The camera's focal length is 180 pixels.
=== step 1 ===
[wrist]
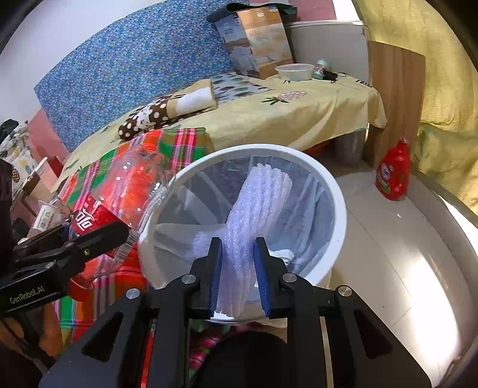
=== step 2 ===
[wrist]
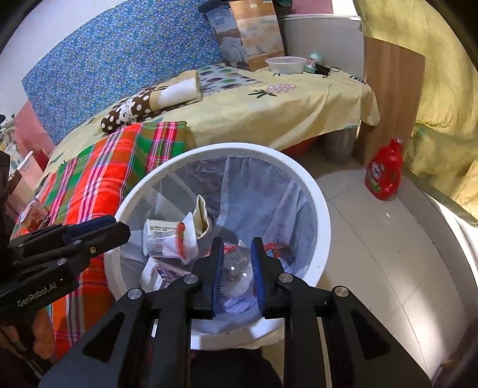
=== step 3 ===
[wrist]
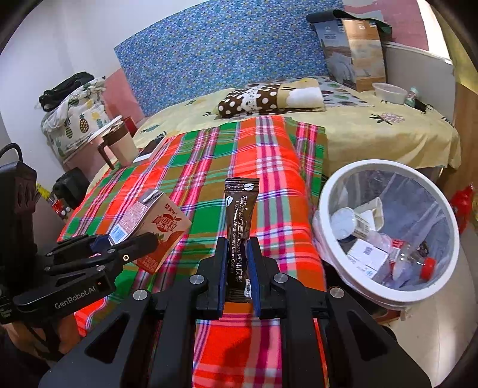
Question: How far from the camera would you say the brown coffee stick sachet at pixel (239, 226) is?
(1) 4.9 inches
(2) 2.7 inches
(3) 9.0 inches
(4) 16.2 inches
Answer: 1

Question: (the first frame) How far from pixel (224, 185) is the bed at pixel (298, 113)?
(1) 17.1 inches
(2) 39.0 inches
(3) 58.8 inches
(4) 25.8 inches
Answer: 1

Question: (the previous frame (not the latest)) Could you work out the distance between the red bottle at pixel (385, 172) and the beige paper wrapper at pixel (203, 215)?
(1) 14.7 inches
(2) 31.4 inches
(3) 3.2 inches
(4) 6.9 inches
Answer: 2

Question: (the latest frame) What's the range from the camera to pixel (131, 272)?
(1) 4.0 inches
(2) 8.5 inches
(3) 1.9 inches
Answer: 2

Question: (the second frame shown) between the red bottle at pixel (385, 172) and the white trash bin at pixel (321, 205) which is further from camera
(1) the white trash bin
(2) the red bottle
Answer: 2

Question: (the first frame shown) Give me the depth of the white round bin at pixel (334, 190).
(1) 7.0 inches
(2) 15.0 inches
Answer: 1

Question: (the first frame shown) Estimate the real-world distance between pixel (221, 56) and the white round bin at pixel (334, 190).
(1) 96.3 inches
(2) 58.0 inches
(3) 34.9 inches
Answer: 2

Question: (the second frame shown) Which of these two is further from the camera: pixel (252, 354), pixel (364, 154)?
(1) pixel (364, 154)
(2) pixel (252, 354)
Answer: 1

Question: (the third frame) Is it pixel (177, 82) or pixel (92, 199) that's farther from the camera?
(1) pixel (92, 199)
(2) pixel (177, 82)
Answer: 2

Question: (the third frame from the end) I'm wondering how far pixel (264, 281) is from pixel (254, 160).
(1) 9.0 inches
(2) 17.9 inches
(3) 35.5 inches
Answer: 1

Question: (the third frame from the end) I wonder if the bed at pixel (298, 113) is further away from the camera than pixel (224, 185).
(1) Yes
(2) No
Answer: 1

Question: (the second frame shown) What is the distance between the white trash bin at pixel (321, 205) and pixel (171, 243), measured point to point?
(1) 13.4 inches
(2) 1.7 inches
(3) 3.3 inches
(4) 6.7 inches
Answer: 4

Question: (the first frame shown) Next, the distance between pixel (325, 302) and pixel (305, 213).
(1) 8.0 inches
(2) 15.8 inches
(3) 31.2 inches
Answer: 1

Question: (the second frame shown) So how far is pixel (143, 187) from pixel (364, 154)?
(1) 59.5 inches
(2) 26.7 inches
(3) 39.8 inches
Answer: 3

